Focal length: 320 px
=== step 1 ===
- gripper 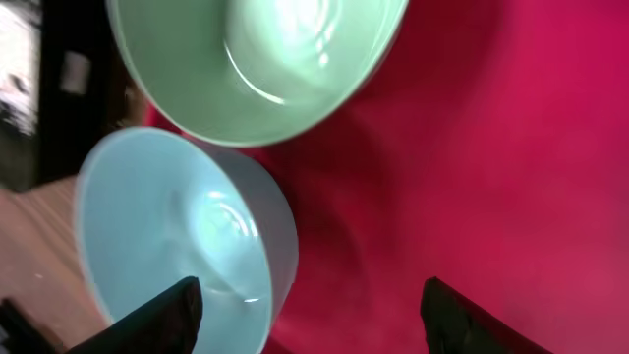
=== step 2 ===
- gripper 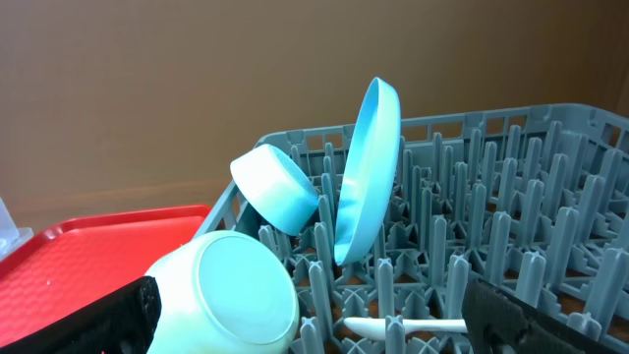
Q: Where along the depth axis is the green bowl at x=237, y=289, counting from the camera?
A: About 8.5 in.
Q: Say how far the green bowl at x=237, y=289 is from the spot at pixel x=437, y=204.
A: About 12.3 in.
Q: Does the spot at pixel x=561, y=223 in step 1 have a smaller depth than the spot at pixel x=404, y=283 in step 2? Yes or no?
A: Yes.
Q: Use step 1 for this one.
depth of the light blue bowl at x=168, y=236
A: About 7.2 in.
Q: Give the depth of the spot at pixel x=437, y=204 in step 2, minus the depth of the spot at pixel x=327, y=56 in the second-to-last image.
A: 11.6 in.
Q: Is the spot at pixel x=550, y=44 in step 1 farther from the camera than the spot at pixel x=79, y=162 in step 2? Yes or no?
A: No.
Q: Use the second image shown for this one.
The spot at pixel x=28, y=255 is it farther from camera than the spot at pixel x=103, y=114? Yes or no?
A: No.
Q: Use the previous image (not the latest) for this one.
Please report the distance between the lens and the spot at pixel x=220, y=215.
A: About 6.8 in.
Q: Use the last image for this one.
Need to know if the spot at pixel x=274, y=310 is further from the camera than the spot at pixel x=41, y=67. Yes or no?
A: No.
